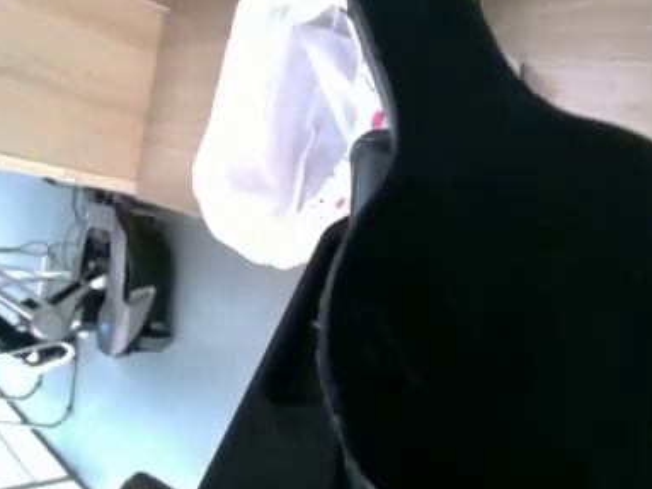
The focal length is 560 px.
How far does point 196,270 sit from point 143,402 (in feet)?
2.16

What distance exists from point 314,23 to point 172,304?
6.201 ft

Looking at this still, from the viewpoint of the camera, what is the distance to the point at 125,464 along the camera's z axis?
250.3 cm

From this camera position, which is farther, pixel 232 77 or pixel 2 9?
pixel 2 9

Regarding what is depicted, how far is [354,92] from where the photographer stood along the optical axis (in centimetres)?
61.4

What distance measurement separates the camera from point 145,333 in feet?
7.61

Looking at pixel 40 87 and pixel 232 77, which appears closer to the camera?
pixel 232 77

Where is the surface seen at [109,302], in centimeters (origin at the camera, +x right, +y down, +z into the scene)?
(-86.4, 23.8, 237.0)

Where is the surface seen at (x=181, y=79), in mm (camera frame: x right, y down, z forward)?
(-230, -268, 946)

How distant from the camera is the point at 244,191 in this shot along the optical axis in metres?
0.68

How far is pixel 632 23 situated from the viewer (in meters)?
0.40

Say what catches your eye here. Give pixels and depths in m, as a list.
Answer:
- white plastic shopping bag [283,128]: 0.691 m

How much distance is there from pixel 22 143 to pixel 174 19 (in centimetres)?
31.4

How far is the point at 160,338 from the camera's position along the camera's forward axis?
7.636ft

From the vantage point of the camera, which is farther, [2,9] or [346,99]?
[2,9]

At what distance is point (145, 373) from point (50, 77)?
1785mm

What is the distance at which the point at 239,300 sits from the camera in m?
2.05

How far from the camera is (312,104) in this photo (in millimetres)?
674
